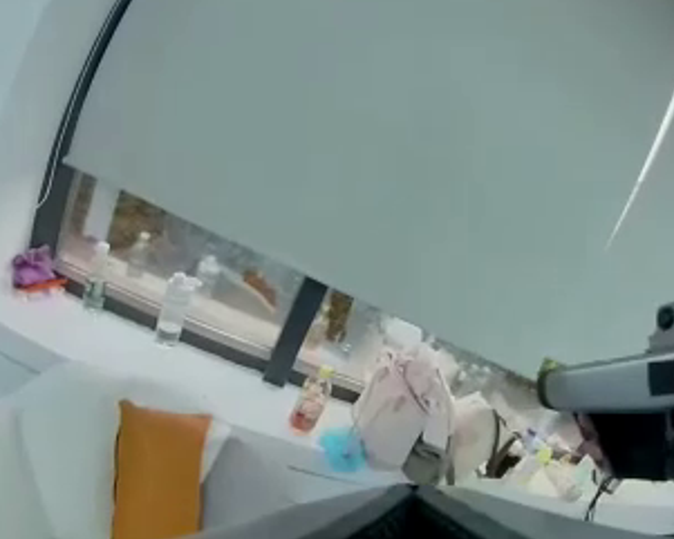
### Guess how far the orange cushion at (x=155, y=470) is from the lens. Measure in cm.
Approx. 58.3 cm.

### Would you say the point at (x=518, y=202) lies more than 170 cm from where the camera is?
No.

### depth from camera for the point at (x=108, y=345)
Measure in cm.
Approx. 93.5 cm.

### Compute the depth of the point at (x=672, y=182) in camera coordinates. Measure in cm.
Approx. 91.0 cm.

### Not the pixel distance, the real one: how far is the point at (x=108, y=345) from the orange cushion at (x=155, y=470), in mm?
Approx. 498 mm.

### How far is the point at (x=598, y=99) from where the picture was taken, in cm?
Approx. 88.9 cm.

